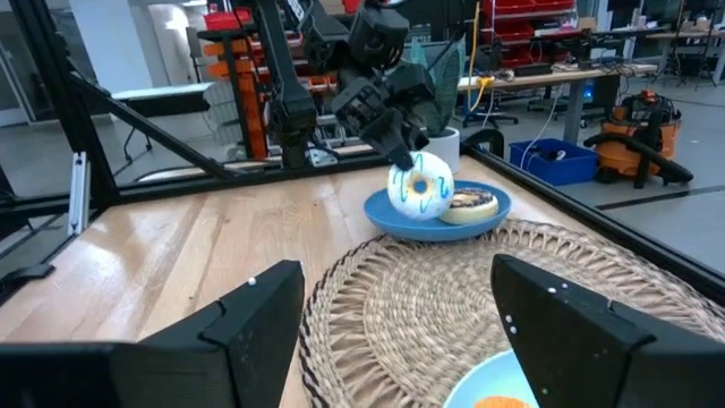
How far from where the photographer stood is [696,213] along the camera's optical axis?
2.169m

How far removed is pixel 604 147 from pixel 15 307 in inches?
124.08

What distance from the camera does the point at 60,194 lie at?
719mm

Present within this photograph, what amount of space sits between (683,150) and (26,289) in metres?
4.185

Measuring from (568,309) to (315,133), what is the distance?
0.728 meters

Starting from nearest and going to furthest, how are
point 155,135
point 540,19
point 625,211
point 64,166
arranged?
point 155,135 < point 625,211 < point 64,166 < point 540,19

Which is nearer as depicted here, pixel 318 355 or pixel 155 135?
pixel 318 355

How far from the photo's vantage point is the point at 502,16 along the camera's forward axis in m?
3.834

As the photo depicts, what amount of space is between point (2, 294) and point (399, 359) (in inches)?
19.57

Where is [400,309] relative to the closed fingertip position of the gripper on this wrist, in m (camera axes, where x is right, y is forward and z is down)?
(0.024, 0.244, 0.081)

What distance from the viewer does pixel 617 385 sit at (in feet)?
0.201

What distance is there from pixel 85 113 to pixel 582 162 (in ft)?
9.450

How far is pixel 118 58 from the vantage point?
173.26 inches

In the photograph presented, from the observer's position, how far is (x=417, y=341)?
0.315m

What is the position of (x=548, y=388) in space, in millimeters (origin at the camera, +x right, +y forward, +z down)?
(40, 80, 40)

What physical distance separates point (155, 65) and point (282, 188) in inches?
189.75

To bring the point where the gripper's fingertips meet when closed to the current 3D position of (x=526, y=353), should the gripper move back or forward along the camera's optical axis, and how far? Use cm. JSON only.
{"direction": "back", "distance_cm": 2.1}

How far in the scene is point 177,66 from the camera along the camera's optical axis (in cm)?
456.1

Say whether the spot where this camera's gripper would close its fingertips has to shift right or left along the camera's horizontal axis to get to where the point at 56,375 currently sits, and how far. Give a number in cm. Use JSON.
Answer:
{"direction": "left", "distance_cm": 4.0}

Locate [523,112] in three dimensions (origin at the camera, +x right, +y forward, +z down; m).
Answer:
(1.834, 4.211, -1.078)

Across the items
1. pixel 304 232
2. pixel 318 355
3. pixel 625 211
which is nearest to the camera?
pixel 318 355

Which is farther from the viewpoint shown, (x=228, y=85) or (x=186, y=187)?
(x=228, y=85)

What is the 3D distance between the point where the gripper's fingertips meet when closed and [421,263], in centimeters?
32.3

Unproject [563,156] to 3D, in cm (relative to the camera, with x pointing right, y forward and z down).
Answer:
(149.4, 274.3, -37.2)

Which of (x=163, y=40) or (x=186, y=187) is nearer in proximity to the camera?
(x=186, y=187)

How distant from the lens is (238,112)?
2.588m

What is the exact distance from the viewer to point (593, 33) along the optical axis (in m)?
3.281
